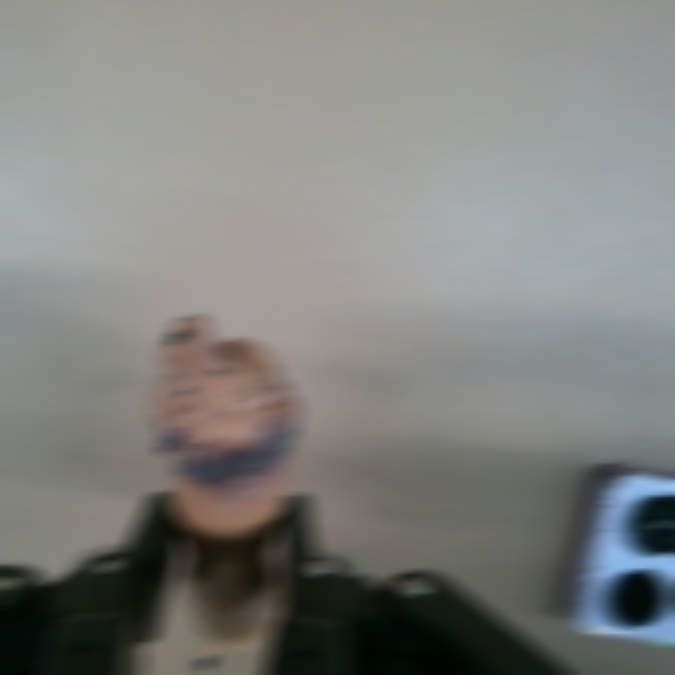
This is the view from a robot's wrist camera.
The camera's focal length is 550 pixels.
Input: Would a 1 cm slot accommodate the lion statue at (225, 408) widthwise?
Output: No.
